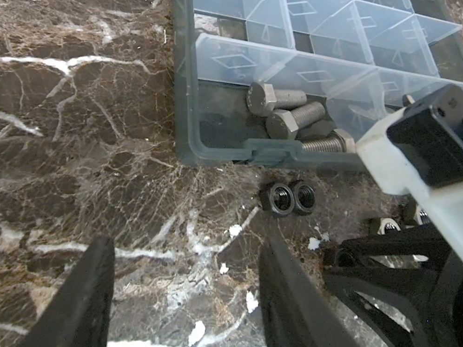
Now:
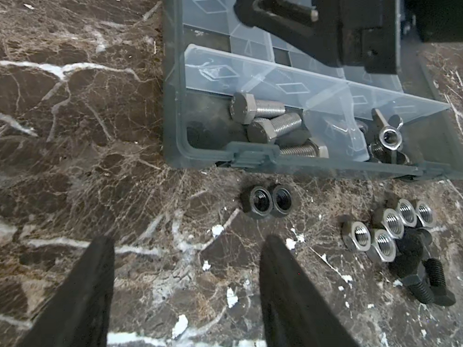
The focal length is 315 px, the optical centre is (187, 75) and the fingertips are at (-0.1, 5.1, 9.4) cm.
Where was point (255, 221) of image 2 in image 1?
[276, 220]
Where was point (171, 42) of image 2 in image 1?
[182, 30]
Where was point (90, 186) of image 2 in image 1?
[100, 188]
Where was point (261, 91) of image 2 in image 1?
[280, 80]
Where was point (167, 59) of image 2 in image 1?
[177, 48]
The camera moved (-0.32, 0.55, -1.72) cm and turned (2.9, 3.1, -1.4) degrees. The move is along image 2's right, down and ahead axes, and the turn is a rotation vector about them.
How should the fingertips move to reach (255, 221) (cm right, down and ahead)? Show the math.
Same point in image 1: (276, 220)
Lens distortion: small
With the camera's turn undone = (276, 220) rotated by (-2.9, -3.1, 1.4) degrees = (256, 240)
Parallax in y = 240 - 221 = 19 px
Pixels from centre = 240 - 75 = 165 px
Depth = (focal length * move down - pixels from centre * move ahead) / parallax = (315 * 0.55 - 165 * (-1.72)) / 19 = (173.25 - (-283.8)) / 19 = 457.05 / 19 = 24.1 cm
Right of the camera ~ 5.2 cm
Down from the camera ~ 10.4 cm
From the fingertips = (right, down, depth) - fingertips = (5.2, 10.4, 24.1) - (-0.1, 5.1, 9.4) = (5.3, 5.3, 14.7) cm
Would the fingertips close on that exact spot? no
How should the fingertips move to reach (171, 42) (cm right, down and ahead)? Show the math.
Same point in image 1: (182, 30)
Lens distortion: small
With the camera's turn undone = (182, 30) rotated by (-2.9, -3.1, 1.4) degrees = (166, 46)
Parallax in x = 166 - 171 = -5 px, too small to triangulate
Estimated depth ~ 24.2 cm
Right of the camera = (x - centre x) * depth / focal length = (171 - 187) * 24.2 / 315 = -1.2 cm
Down from the camera = (y - centre y) * depth / focal length = (42 - 75) * 24.2 / 315 = -2.5 cm
From the fingertips = (right, down, depth) - fingertips = (-1.2, -2.5, 24.2) - (-0.1, 5.1, 9.4) = (-1.1, -7.6, 14.8) cm
Would the fingertips close on that exact spot? no
